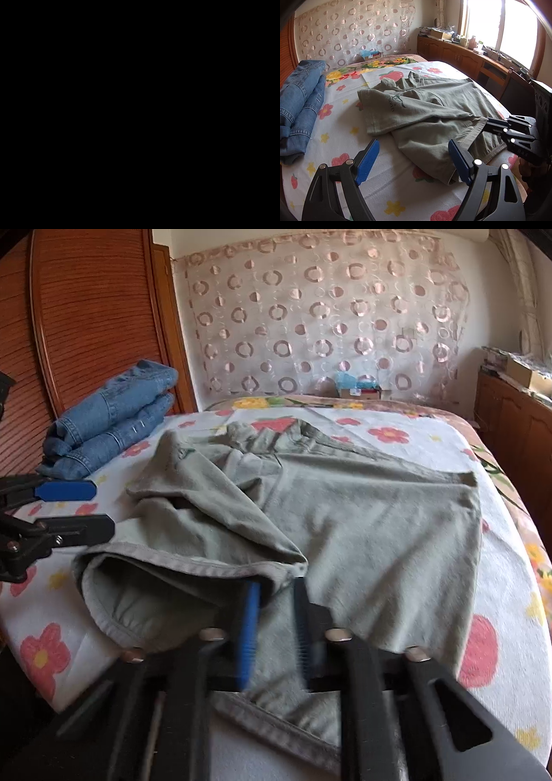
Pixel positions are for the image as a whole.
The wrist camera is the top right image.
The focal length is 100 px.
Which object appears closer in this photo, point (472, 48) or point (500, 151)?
point (500, 151)

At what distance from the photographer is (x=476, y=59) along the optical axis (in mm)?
1024

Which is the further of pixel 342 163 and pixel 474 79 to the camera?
pixel 474 79

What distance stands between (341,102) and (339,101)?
1.4cm

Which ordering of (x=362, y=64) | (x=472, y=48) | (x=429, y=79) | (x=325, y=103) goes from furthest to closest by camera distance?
(x=472, y=48) > (x=362, y=64) > (x=429, y=79) > (x=325, y=103)

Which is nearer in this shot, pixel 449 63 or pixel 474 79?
pixel 474 79

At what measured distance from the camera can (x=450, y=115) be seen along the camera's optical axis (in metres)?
0.181

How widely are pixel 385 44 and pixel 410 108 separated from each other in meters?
1.978

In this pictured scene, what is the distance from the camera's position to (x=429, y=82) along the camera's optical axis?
0.948ft

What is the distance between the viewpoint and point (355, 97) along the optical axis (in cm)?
23.4

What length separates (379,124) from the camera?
0.170 m

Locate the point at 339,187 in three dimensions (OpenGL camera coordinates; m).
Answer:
(-0.106, -0.105, -0.095)

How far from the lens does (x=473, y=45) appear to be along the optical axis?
1.134m

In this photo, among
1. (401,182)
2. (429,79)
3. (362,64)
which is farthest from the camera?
(362,64)

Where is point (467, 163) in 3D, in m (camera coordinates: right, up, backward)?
(0.042, -0.038, -0.068)

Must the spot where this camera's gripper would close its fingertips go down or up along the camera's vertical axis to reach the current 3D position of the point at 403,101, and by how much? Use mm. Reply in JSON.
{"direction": "up", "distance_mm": 57}

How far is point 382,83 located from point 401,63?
37.71 inches

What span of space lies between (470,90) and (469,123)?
15.4 cm

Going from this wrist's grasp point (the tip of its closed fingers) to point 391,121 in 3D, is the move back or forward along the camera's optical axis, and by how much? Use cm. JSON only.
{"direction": "forward", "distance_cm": 3.8}

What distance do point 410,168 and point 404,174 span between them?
0.044ft

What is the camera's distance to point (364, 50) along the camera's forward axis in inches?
58.43

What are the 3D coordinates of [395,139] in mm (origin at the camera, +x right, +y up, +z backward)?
(-29, -40, -164)

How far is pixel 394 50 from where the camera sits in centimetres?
174.0

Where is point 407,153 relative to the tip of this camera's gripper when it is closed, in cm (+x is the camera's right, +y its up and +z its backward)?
(-0.8, -2.1, -1.3)

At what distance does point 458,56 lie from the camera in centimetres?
124.7

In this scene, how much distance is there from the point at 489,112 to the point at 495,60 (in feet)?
4.792

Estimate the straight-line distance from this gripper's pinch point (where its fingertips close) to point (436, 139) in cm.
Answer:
4.4
